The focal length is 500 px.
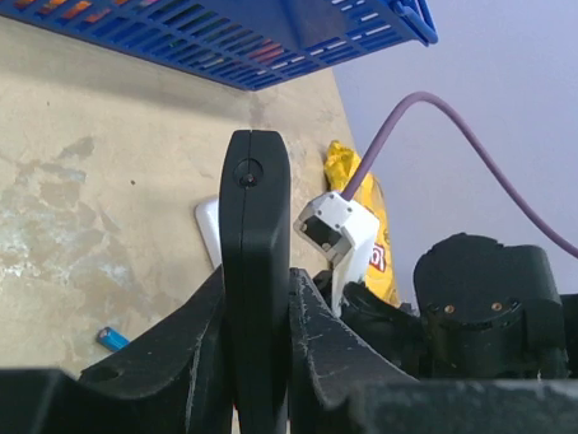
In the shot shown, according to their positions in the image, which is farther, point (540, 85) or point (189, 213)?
point (540, 85)

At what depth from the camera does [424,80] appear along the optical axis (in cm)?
79.5

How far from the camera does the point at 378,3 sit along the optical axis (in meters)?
0.36

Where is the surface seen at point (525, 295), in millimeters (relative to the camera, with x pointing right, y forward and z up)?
(114, 239, -38)

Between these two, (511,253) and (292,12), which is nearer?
(511,253)

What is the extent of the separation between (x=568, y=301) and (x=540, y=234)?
0.47 m

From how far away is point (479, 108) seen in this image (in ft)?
2.48

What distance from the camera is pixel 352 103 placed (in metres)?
0.85

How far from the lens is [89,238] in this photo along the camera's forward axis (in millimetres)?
326

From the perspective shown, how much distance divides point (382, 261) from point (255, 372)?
60.8 centimetres

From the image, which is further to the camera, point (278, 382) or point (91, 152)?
point (91, 152)

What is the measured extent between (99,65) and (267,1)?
0.14 metres

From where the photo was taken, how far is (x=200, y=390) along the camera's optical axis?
0.09 metres

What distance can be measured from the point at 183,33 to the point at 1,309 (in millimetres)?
234

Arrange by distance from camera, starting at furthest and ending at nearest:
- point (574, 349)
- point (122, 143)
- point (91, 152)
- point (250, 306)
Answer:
1. point (122, 143)
2. point (91, 152)
3. point (574, 349)
4. point (250, 306)

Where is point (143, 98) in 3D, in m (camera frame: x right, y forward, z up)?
(-0.121, 0.407, 0.098)

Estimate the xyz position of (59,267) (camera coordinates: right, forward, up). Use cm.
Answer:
(-13.9, 30.1, -3.1)

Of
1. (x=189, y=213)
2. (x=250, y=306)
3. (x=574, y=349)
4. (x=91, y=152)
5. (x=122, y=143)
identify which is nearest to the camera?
(x=250, y=306)

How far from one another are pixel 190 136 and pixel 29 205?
0.584 feet

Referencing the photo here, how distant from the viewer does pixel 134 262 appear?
13.86 inches

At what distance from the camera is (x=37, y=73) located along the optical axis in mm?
324

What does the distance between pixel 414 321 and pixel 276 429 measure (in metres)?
0.22

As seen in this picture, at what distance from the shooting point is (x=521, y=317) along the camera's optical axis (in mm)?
245
